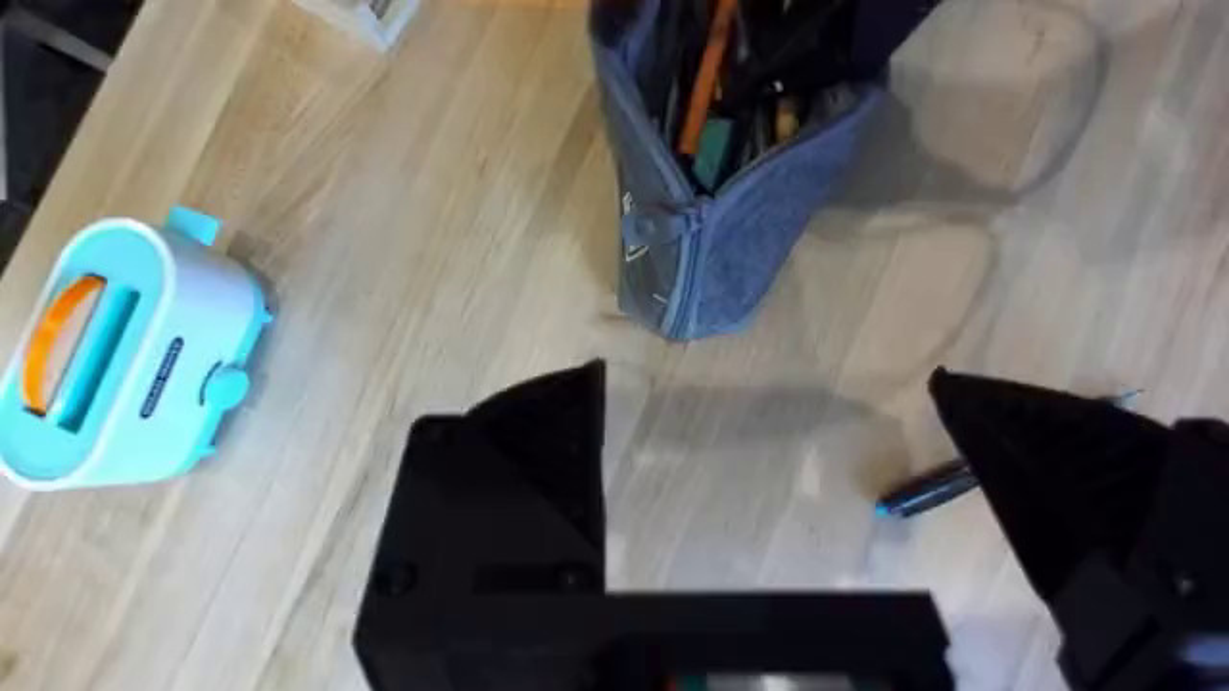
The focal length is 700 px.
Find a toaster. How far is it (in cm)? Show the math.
Location: (120, 356)
Opposite edges: (78, 486), (204, 213)
Size in pixels = sqrt((204 - 78)**2 + (486 - 213)**2) = 301 px
Real size ~ 14.6 cm
Distance = focal length * real size / size in pixels = 700 * 14.6 / 301 = 34.0 cm
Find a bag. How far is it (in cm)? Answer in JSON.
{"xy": [730, 189], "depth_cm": 30.1}
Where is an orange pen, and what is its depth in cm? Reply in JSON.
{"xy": [703, 81], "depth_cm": 37.2}
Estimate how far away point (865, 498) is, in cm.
37.6
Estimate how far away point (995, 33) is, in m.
0.400
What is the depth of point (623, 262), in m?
0.374
